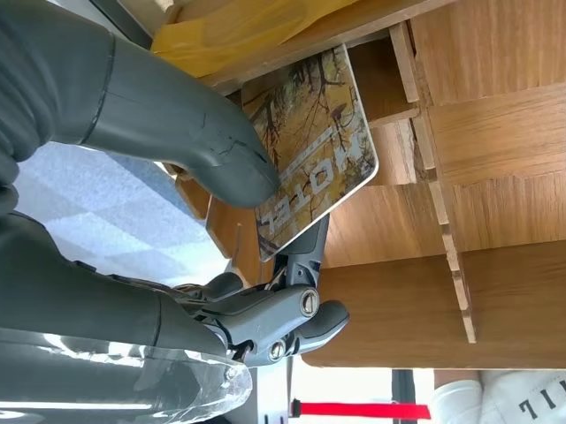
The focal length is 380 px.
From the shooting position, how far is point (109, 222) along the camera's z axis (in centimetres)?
205.1

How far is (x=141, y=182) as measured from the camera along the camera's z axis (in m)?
1.753

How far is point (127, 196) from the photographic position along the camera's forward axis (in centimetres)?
184.5

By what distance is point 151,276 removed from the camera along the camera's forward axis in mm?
2642

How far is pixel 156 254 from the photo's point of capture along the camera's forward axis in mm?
2362

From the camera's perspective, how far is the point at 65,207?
1.939 m

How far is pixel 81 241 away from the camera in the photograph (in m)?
2.255

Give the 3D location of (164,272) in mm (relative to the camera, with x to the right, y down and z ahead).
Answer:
(-804, 414, 2580)

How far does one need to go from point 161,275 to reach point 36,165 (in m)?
1.178

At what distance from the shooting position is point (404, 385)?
10.447 feet

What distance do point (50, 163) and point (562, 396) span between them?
74.03 inches

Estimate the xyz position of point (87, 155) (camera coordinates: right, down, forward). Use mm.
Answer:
(-826, -237, 1603)
